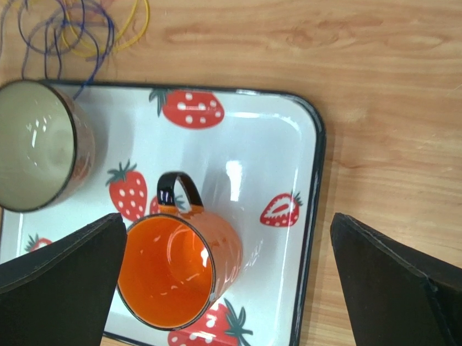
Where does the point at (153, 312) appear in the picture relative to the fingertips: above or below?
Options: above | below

below

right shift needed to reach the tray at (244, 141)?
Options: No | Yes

Yes

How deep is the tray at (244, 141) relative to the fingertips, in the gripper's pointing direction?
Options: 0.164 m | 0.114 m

0.164 m

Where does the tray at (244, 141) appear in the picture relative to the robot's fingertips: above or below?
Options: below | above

above

